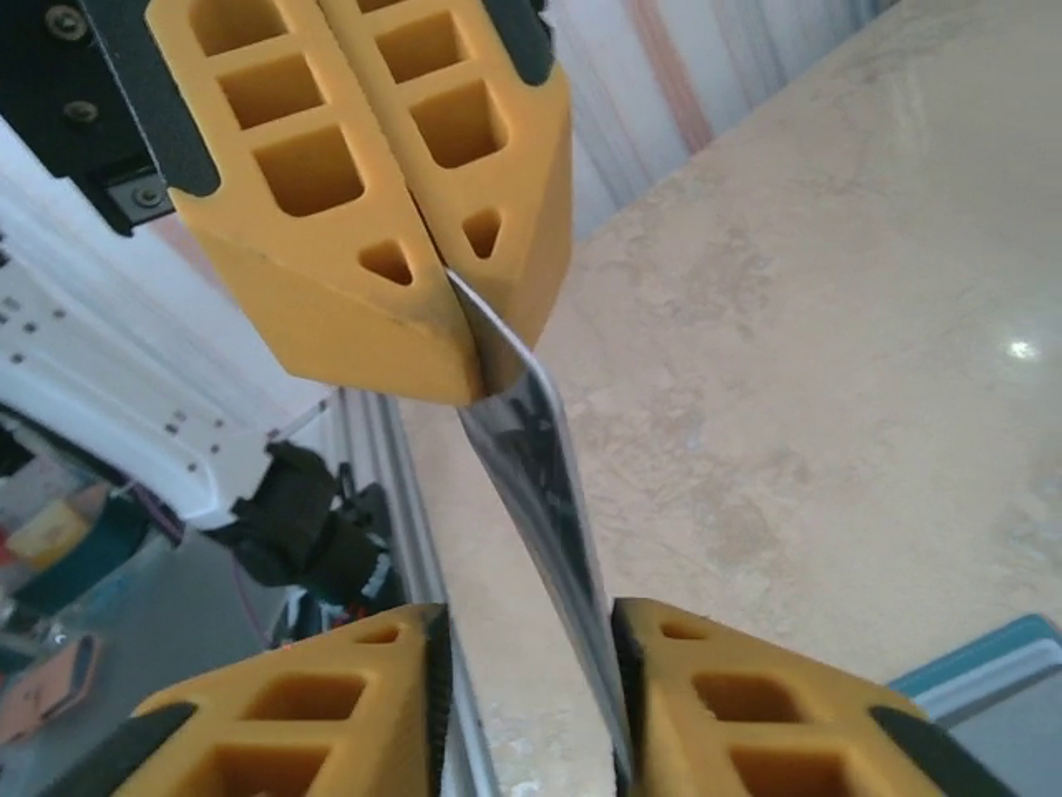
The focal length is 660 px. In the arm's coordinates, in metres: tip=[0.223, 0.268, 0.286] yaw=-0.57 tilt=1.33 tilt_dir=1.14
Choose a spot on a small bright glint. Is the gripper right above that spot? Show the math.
Small bright glint: pixel (1014, 347)
Where the gripper would land: below the picture
Offset right in the picture ≈ 0.171 m
Offset up in the picture ≈ 0.252 m
Picture right, in the arm's axes = (cos(yaw), sin(yaw)) = (cos(-0.57), sin(-0.57)) = (0.842, -0.540)
Picture up, in the arm's axes = (-sin(yaw), cos(yaw)) = (0.540, 0.842)
Move = offset right × picture right + offset up × picture up = 0.171 × (0.842, -0.540) + 0.252 × (0.540, 0.842) = (0.280, 0.120) m
Goal = tip + move = (0.223, 0.268) + (0.280, 0.120) = (0.503, 0.388) m
Distance to move = √(0.280² + 0.120²) = 0.305 m
Lined up (within 0.02 m)? 0.305 ≥ 0.02, so no
